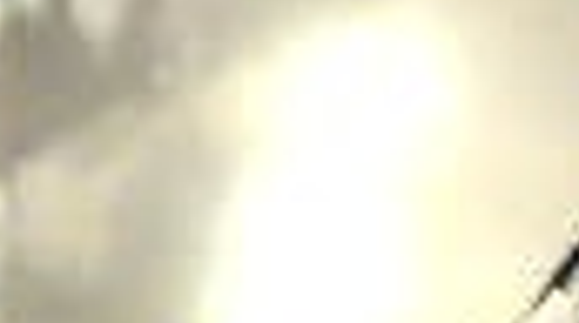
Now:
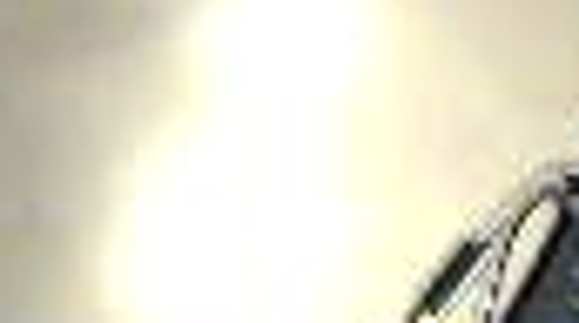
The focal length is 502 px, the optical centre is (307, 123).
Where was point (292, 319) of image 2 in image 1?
[483, 282]
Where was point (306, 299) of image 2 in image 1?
[491, 269]
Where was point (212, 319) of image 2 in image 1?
[444, 276]
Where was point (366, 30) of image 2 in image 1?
[532, 104]
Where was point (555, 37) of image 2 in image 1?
out of view
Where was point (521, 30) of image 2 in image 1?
out of view
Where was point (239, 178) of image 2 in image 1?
[467, 189]
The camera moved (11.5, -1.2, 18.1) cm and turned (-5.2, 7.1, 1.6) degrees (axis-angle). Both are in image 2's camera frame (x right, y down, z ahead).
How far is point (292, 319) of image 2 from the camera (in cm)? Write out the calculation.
Match in image 1: (483, 282)
Lens distortion: too large to triangulate
Depth ≈ 27.1 cm
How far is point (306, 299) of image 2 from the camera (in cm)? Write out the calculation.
Match in image 1: (491, 269)
Lens distortion: too large to triangulate
Depth ≈ 27.4 cm
